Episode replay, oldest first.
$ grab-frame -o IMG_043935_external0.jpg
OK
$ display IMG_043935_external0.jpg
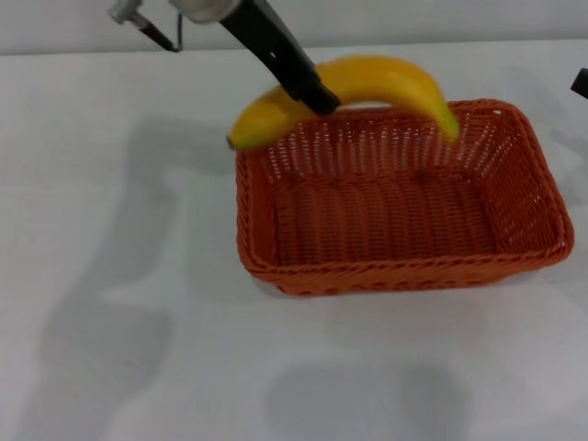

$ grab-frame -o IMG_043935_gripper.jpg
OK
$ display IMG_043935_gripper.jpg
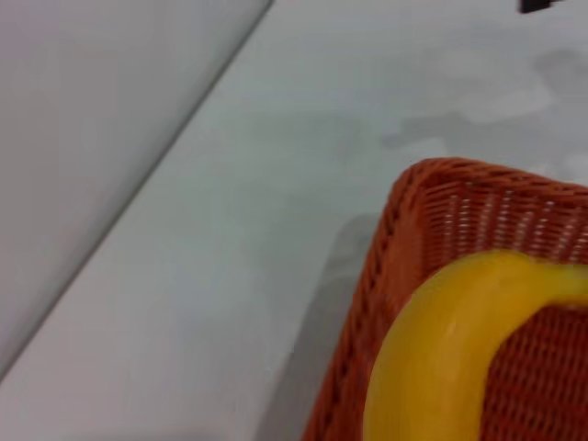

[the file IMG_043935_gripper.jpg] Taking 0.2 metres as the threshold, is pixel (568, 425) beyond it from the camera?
Yes
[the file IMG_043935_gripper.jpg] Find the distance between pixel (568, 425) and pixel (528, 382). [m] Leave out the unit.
0.034
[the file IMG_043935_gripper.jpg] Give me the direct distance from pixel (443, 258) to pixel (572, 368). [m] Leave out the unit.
0.110
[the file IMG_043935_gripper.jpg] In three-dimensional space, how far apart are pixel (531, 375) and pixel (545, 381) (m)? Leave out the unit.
0.009
